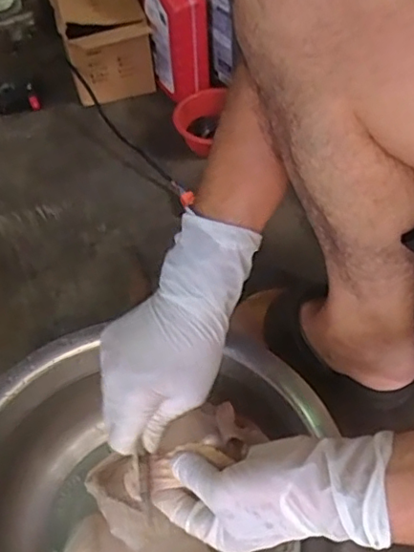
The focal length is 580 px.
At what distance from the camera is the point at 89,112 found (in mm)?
927

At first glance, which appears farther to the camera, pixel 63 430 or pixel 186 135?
pixel 186 135

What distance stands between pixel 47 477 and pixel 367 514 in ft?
1.023

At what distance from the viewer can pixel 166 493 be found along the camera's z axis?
42.7 centimetres

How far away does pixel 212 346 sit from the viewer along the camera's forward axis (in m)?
0.415

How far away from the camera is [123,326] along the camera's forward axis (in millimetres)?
435

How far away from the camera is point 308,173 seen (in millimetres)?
317

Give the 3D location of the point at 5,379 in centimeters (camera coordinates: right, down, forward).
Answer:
(-17.9, 9.2, 51.1)

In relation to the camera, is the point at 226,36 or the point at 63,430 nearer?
the point at 63,430

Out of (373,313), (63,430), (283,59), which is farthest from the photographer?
(63,430)

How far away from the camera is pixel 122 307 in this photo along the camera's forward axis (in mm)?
692

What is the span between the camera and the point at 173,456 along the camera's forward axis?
43.0cm

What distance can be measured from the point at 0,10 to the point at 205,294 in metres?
0.836

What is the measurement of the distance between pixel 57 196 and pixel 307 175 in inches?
21.72

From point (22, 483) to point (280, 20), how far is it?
443 millimetres

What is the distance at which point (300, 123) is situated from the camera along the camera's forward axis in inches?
11.46

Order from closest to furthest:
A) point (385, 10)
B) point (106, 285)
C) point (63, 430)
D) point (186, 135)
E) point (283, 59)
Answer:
point (385, 10), point (283, 59), point (63, 430), point (106, 285), point (186, 135)

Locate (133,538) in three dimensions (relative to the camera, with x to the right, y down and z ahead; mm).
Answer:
(-60, 213, 472)

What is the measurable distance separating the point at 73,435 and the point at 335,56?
1.398 feet

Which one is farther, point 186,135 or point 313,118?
point 186,135

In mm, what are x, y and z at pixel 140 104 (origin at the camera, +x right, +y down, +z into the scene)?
(-111, -283, 944)

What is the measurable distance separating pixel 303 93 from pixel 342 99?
0.019m

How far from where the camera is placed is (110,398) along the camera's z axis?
0.415 metres
